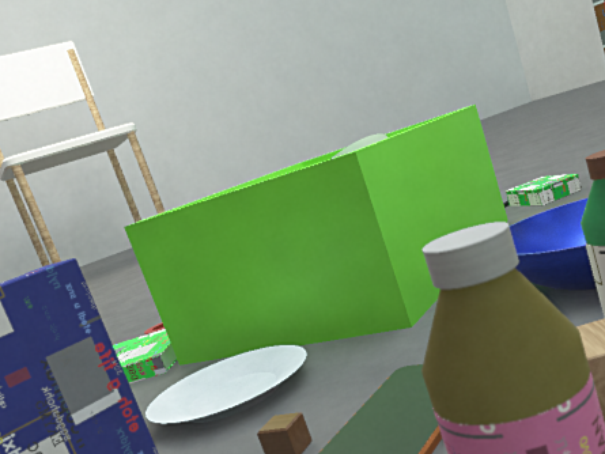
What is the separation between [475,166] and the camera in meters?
0.877

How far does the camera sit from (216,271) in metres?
0.714

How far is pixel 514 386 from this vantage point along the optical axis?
204 millimetres

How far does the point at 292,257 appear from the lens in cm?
66.2

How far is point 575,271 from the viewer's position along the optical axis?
0.515m

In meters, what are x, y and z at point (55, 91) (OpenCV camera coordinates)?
(-0.921, -0.499, 2.627)

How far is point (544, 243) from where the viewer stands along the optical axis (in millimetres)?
651

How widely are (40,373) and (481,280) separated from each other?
0.233 meters

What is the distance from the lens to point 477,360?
0.210 metres

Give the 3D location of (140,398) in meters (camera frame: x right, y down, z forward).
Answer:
(-0.168, 0.179, 0.695)

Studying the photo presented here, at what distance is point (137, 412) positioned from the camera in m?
0.368

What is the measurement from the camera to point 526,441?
0.206 meters

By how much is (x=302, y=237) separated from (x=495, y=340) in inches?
17.58

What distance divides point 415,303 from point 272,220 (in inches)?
6.31

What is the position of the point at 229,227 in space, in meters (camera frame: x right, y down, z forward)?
(-0.074, 0.001, 0.691)
